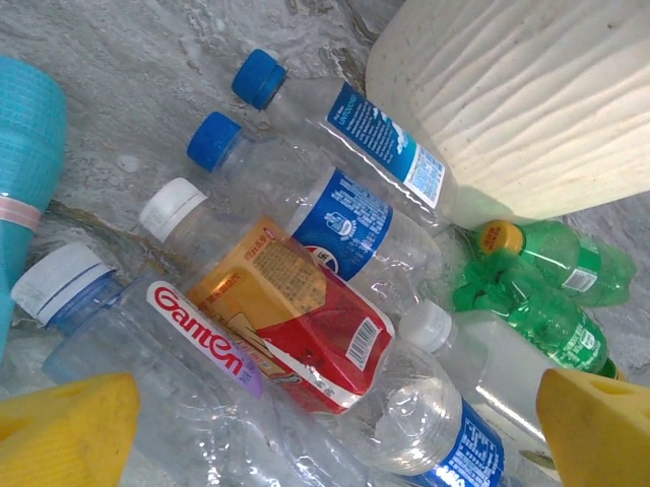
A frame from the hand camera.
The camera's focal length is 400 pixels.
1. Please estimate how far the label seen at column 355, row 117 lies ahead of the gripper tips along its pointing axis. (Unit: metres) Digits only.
0.174
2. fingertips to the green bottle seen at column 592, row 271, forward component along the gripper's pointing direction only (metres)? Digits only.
0.212
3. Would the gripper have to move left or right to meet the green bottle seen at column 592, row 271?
right
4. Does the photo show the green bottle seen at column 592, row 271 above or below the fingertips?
Above
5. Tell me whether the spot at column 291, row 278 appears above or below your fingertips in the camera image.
Above
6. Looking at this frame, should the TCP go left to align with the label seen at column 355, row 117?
No
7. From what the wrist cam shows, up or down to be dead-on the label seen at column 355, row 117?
up
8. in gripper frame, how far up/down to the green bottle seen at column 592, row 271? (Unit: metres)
down 0.086
